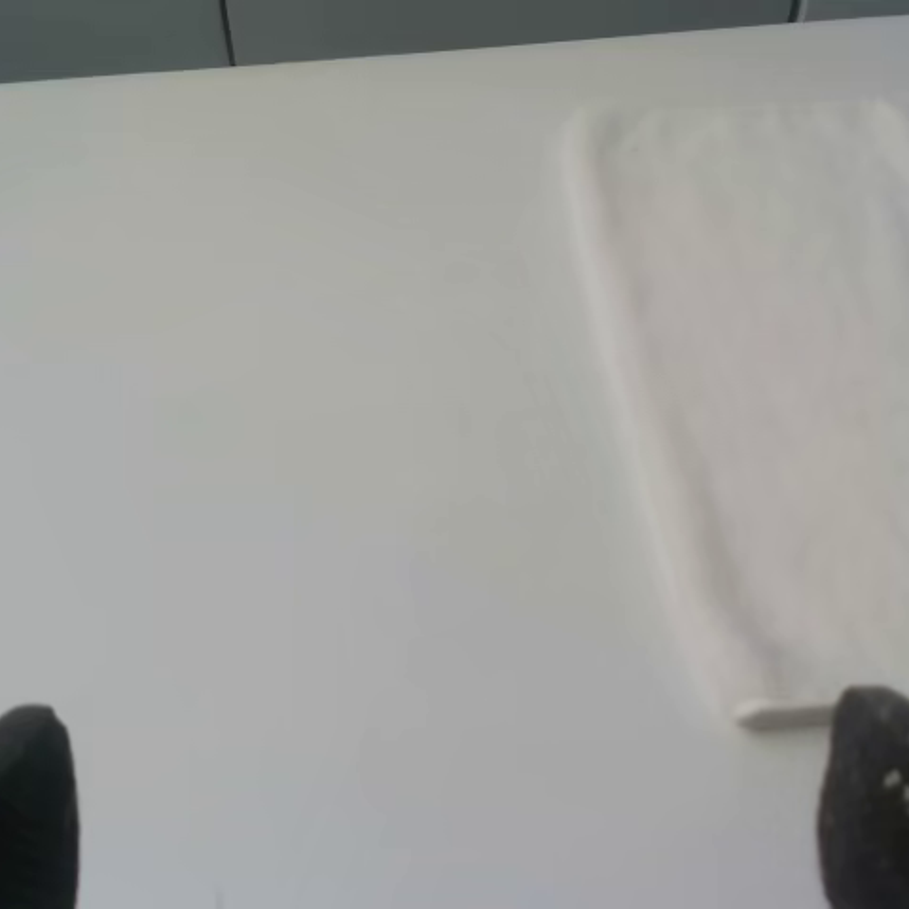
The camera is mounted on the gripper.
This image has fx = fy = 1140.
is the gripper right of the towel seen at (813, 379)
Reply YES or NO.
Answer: NO
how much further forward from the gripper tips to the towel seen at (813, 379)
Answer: 374 millimeters
